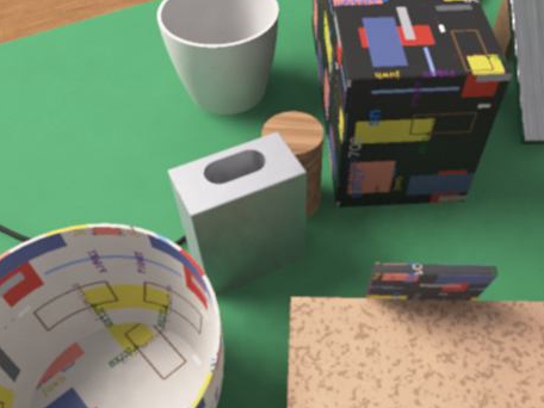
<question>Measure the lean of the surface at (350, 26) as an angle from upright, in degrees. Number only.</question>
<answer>90</answer>
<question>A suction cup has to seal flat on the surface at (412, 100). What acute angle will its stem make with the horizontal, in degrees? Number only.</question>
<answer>0</answer>
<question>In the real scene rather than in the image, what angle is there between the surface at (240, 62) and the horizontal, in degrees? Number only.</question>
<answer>84</answer>
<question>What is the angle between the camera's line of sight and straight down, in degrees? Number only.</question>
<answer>40</answer>
